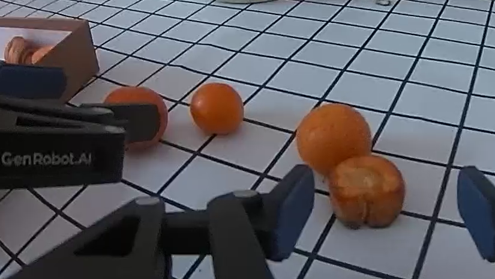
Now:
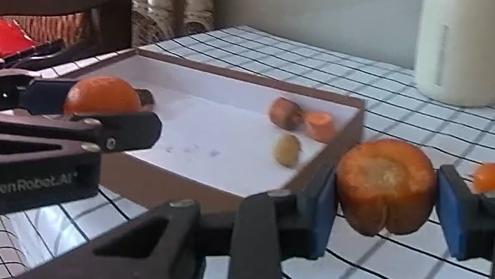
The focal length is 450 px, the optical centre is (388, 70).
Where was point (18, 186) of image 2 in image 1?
on the gripper
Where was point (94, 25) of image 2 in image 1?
out of view
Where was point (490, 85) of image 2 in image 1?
out of view
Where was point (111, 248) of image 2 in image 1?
on the gripper
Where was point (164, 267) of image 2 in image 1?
on the gripper
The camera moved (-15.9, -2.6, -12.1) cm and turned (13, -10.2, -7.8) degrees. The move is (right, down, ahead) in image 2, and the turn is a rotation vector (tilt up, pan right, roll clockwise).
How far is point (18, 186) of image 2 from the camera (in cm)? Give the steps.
Same point in image 1: it moves with the camera, so can't triangulate
Estimated depth ~ 10.3 cm
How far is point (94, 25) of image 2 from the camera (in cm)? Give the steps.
Same point in image 1: out of view, so can't triangulate
Estimated depth ~ 90.2 cm
